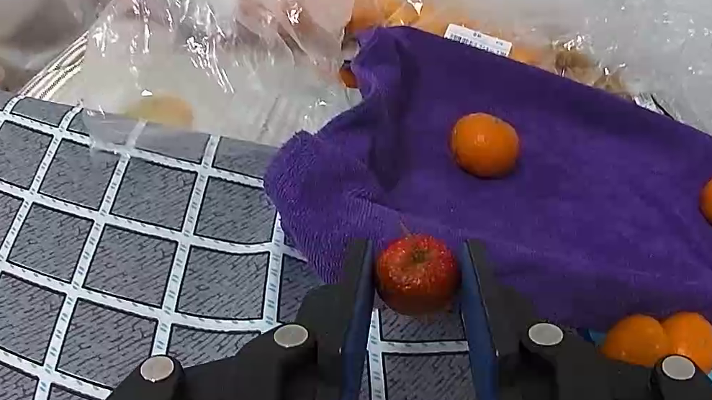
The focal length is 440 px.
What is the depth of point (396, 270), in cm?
10.6
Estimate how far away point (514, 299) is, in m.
0.090
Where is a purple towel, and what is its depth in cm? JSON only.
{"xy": [596, 228], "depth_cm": 25.2}
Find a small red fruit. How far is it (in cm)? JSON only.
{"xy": [416, 270], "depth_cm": 10.5}
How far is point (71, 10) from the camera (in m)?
0.351
